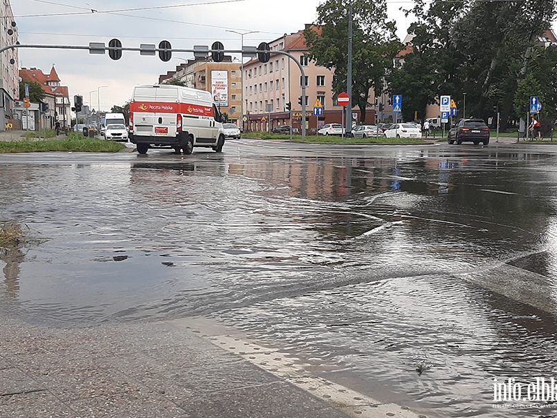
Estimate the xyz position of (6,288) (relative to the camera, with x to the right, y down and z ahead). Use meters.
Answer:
(-2.04, 0.59, 5.48)

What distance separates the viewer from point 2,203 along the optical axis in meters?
10.8

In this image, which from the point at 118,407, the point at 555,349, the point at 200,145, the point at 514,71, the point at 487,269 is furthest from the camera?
the point at 514,71

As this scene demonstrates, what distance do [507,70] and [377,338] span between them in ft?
256

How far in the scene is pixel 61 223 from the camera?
8.80 m

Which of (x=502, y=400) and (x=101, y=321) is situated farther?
(x=101, y=321)

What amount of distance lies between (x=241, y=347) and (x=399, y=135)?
58.0 m

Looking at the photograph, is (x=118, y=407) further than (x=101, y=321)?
No

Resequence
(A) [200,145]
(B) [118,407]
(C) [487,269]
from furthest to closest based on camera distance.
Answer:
(A) [200,145] > (C) [487,269] > (B) [118,407]

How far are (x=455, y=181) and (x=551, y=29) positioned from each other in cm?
5473

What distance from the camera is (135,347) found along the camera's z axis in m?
4.05

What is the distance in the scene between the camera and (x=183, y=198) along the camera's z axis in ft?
38.4

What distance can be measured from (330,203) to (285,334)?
6805 mm

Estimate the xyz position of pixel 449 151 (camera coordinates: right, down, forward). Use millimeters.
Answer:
(8006, -2691, 33912)

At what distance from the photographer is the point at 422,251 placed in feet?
22.6

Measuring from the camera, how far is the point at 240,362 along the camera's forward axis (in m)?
3.81

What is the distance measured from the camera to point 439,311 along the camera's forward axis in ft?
15.6

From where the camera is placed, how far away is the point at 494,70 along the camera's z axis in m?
76.8

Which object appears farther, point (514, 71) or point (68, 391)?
point (514, 71)

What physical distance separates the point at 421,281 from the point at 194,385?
2.64 m

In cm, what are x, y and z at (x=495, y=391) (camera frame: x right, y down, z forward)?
(102, 86, 339)

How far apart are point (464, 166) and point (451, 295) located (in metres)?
15.9

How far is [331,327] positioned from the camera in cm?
444
